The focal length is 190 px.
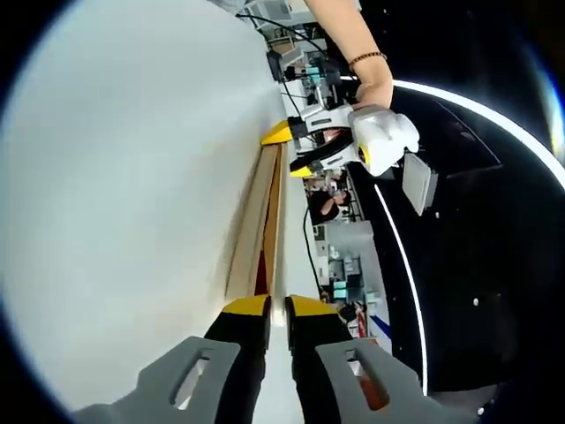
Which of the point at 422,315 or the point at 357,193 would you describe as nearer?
the point at 422,315

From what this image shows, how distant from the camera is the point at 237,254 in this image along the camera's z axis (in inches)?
5.95

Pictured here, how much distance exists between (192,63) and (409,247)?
14.278ft

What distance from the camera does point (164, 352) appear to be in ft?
0.20

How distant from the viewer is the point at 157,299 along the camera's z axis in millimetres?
70

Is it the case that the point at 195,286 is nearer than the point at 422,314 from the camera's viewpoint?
Yes

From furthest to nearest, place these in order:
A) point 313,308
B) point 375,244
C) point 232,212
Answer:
point 375,244 → point 232,212 → point 313,308

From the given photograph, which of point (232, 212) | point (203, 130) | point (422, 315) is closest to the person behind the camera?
point (203, 130)

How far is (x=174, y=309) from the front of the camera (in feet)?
0.26

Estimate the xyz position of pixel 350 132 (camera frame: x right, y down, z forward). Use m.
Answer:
(0.099, -0.110, 0.233)

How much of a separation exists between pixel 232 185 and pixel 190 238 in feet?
0.25

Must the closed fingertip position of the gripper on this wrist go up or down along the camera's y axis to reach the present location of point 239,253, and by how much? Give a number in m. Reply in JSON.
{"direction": "up", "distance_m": 0.020}

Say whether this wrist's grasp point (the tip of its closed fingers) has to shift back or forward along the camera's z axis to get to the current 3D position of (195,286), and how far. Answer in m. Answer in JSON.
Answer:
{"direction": "back", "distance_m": 0.027}

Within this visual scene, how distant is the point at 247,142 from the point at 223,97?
66 mm

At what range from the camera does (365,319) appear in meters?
3.81

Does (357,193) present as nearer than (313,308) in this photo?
No

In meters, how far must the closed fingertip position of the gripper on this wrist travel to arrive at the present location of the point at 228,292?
0.05

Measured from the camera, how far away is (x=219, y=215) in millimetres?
140

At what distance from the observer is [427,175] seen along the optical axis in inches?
86.32

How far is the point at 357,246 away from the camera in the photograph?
500.4cm

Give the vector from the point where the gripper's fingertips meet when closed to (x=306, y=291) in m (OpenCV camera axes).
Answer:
(0.073, 0.197, 0.415)

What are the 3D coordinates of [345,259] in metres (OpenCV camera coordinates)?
(1.831, 1.332, 4.860)

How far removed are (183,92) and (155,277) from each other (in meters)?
0.12

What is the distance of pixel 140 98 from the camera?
2.50 inches

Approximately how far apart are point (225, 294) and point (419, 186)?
133.58 inches

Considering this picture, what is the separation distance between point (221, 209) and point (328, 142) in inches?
7.76

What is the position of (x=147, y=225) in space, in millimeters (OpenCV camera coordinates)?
(-64, 7, 74)
